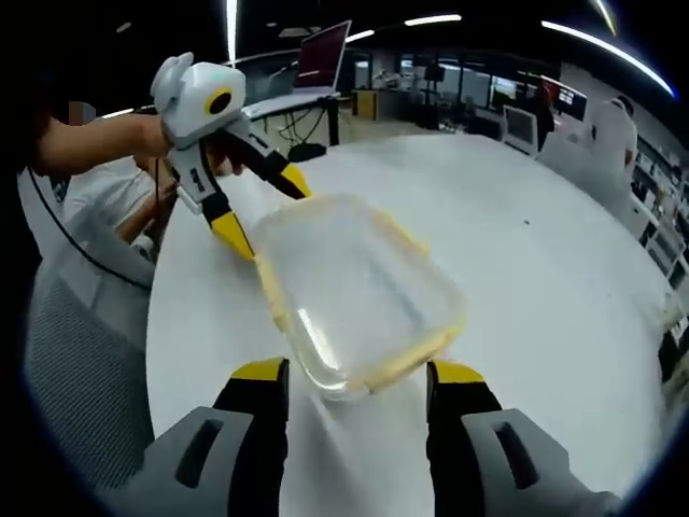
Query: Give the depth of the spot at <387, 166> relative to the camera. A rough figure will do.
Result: 0.45 m.
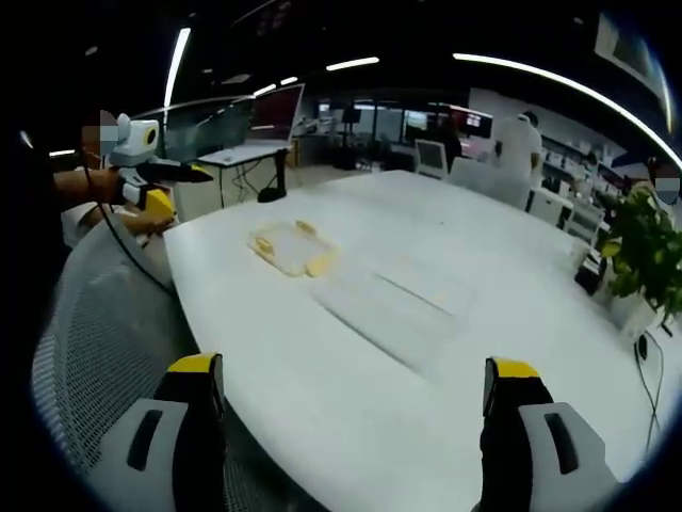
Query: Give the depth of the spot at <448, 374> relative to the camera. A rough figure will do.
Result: 0.21 m.
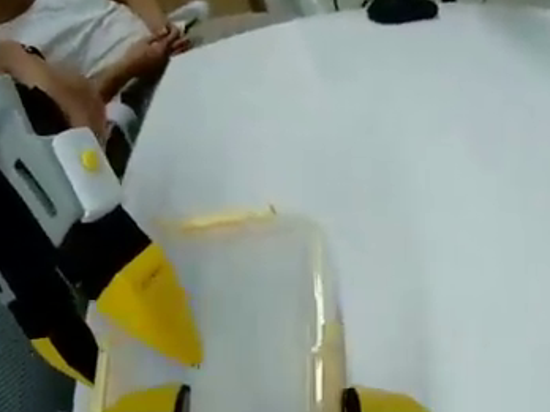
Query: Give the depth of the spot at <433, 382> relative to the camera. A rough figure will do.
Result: 0.15 m.
